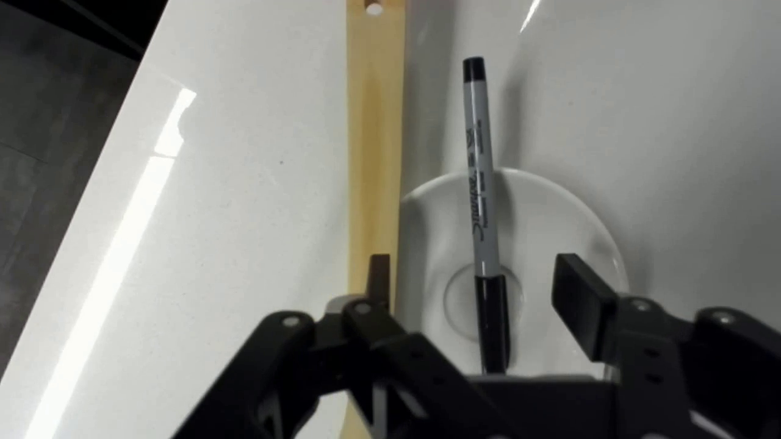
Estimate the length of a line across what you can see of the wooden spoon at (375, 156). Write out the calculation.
Actual size: about 2.1 cm
Edge pixels: (348, 156), (401, 156)
Size in pixels = 401 - 348 = 53 px
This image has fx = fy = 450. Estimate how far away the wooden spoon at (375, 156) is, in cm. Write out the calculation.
Depth = focal length * actual size / size in pixels = 450 * 2.1 / 53 = 17.8 cm
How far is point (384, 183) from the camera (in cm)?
18.1
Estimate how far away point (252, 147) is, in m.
0.209
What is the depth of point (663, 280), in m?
0.206
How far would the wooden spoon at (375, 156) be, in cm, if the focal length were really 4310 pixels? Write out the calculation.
Depth = focal length * actual size / size in pixels = 4310 * 2.1 / 53 = 170.8 cm
